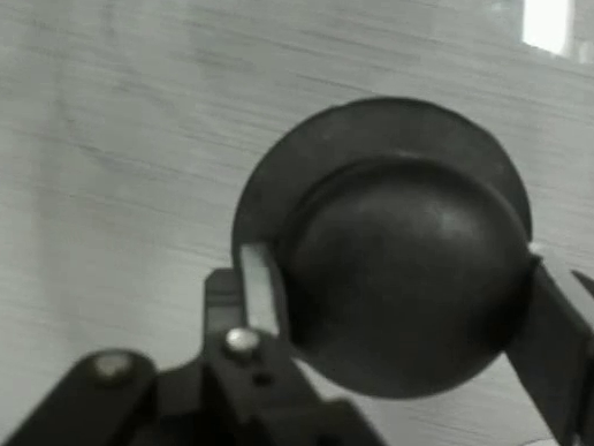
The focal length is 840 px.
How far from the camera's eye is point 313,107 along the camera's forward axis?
0.278 metres

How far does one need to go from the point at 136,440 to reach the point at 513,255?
7.3 centimetres

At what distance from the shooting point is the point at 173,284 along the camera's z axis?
11.85 inches

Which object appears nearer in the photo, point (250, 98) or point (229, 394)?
point (229, 394)

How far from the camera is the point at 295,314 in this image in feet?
0.492

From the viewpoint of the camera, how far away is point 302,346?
5.96 inches

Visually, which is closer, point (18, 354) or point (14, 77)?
point (14, 77)

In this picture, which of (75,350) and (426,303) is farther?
(75,350)

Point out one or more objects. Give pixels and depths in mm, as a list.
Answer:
- black knob [405,296]: 146 mm

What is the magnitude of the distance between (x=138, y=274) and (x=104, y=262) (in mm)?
13

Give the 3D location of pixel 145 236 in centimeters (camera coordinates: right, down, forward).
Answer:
(-5.4, 0.5, 29.6)

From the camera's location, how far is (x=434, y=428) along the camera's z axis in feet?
1.018

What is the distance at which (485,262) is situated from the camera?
14.5cm

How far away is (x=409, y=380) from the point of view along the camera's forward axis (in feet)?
0.497

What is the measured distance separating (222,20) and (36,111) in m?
0.072

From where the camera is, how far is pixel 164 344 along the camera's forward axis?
0.309 meters

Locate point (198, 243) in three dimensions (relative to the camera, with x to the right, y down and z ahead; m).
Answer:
(-0.035, 0.007, 0.295)

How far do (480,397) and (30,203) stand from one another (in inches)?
6.85
